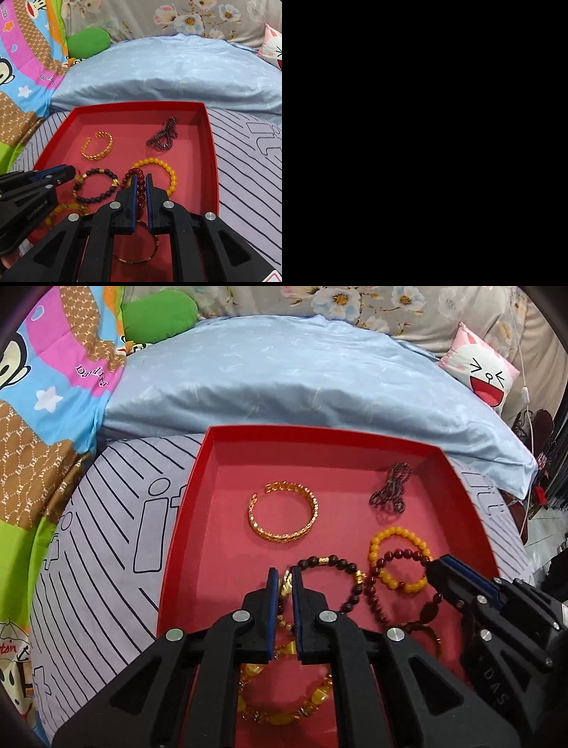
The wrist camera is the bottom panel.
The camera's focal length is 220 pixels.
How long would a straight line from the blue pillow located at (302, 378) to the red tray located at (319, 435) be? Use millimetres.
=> 160 mm.
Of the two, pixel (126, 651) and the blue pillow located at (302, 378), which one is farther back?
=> The blue pillow located at (302, 378).
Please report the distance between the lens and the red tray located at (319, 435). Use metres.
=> 0.186 m.
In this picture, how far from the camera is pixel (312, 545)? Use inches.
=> 6.7 in.
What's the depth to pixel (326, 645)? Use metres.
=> 0.067 m.
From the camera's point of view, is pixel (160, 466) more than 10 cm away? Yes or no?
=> Yes.
